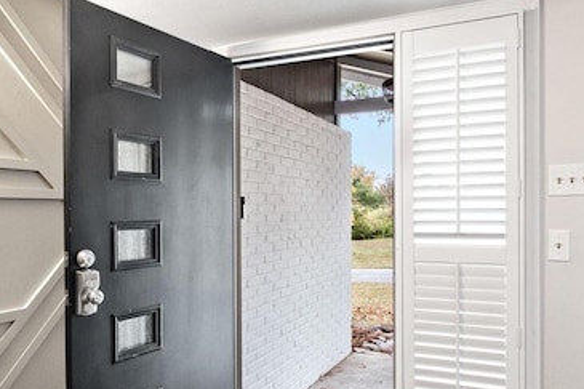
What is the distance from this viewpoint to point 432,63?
2270 millimetres

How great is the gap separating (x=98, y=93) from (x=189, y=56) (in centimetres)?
61

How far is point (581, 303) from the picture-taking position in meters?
2.00

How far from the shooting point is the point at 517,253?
2088 millimetres

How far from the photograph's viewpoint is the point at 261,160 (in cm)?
340

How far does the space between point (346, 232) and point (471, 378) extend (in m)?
2.96

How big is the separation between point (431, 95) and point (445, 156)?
0.94ft

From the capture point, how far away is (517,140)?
2.09m

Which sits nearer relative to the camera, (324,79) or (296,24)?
(296,24)

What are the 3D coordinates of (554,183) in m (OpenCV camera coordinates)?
(1.11, -0.04, 2.05)

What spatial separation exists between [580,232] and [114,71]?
2.03m

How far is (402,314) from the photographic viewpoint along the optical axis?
231 centimetres

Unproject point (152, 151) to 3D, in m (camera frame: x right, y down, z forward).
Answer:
(-0.62, -0.19, 2.30)

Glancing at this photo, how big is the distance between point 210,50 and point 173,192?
89 cm

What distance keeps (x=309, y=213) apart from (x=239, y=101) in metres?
1.51

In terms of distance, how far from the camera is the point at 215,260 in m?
2.65

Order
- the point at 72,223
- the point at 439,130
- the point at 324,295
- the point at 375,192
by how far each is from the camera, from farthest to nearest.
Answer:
1. the point at 375,192
2. the point at 324,295
3. the point at 439,130
4. the point at 72,223

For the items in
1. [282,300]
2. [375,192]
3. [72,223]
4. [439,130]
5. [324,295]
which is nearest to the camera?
[72,223]

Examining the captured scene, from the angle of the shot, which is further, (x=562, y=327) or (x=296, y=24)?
(x=296, y=24)

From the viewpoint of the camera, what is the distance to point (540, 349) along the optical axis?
2.06 meters

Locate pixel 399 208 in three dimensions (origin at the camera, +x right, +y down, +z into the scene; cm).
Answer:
(51, 7, 233)

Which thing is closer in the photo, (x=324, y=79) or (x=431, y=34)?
(x=431, y=34)

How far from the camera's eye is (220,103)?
8.97 ft
